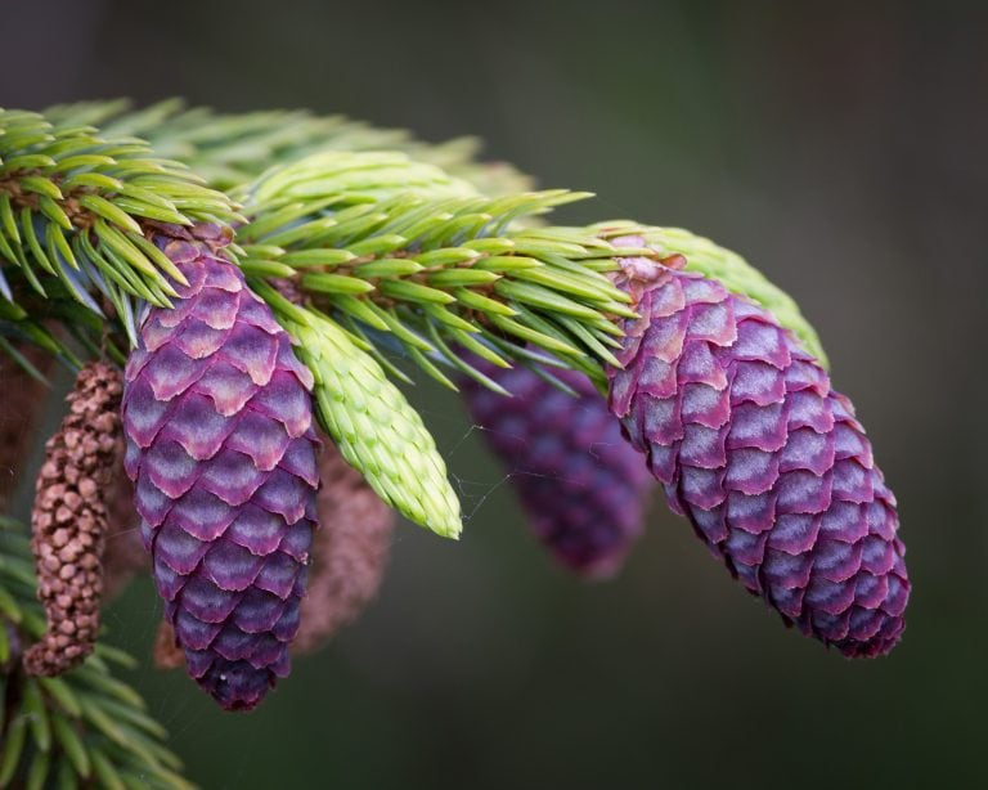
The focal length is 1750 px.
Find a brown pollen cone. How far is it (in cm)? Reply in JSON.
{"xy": [73, 520], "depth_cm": 15.1}
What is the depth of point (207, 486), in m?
0.141
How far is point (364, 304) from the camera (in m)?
0.166
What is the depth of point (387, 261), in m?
0.165
